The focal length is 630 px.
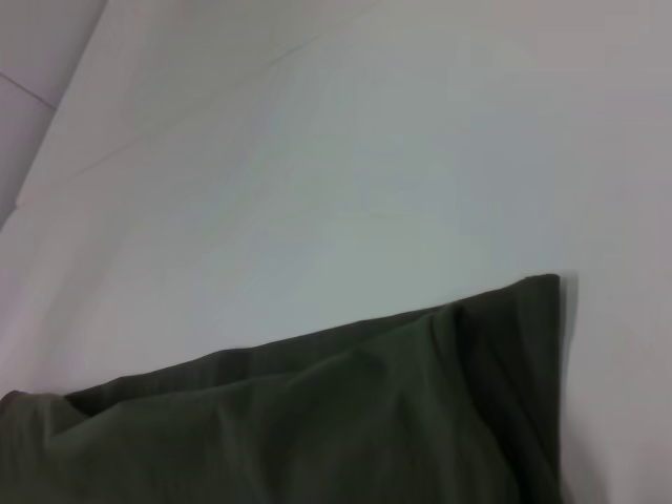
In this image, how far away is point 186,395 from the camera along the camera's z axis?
1.034 ft

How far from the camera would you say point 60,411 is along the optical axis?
40.2cm

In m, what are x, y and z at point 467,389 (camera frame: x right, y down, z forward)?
(0.049, 0.053, 0.250)

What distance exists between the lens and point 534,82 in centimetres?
32.6

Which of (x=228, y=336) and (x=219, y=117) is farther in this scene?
(x=219, y=117)

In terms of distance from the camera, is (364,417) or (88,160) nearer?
(364,417)

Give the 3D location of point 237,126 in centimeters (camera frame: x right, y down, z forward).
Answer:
(-8.7, -10.8, 53.7)

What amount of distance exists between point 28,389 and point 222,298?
262 mm

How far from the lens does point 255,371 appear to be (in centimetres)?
35.3

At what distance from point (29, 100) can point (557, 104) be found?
0.91m

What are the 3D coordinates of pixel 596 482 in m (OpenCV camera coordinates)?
(0.087, 0.077, 0.218)

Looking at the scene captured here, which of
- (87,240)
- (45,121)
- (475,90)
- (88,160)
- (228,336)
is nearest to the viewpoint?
(475,90)

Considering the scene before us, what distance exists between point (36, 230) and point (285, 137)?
17.88 inches

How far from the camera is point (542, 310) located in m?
0.25

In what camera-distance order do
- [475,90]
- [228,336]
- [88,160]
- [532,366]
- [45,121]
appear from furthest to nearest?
1. [45,121]
2. [88,160]
3. [228,336]
4. [475,90]
5. [532,366]

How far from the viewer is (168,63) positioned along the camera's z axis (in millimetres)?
736

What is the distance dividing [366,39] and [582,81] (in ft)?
0.64

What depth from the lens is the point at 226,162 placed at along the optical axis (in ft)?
1.71

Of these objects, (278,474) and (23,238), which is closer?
(278,474)

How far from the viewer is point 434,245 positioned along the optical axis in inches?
12.56

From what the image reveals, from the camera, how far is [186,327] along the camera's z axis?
1.447 feet

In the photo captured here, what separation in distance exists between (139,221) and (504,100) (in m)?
0.37

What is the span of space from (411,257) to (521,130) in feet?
0.27
